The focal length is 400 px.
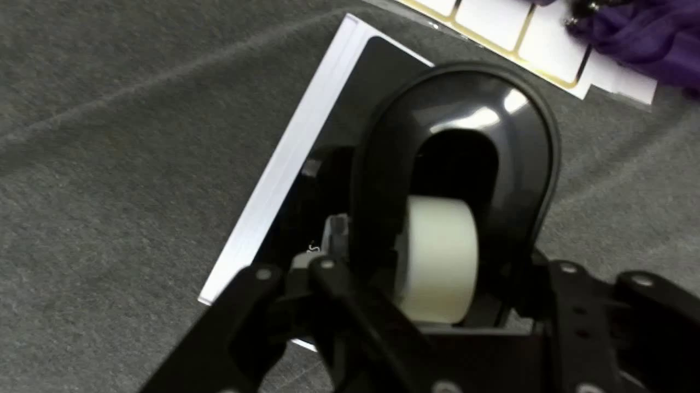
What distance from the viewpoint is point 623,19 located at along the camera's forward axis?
24.1 cm

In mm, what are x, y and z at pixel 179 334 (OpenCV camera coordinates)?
(-106, 85, 249)

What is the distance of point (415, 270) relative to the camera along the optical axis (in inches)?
5.16

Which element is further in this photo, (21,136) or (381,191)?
(21,136)

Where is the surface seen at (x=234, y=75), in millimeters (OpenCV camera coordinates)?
(-71, -75, 245)

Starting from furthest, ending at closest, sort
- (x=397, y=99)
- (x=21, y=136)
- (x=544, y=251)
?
1. (x=544, y=251)
2. (x=21, y=136)
3. (x=397, y=99)

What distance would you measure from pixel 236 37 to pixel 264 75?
27 mm

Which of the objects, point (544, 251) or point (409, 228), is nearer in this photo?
point (409, 228)

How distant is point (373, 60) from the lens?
24.8 cm

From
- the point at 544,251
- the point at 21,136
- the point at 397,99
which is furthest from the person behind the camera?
the point at 544,251

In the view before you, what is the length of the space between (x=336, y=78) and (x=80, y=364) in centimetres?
23.0

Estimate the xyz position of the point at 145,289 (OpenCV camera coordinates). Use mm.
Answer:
(-124, 55, 243)

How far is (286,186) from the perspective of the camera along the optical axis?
0.806ft

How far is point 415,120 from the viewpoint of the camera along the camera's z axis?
0.431 ft

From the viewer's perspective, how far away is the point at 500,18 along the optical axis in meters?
0.268

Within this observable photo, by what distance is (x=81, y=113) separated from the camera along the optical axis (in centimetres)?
23.1

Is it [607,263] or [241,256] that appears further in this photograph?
[607,263]

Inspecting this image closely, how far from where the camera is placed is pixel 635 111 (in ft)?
0.950

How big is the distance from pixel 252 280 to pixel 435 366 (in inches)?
2.27

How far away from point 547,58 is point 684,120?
0.120 metres

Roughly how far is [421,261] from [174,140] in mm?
179

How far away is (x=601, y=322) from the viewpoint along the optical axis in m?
0.091

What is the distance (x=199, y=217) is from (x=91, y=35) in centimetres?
12.0
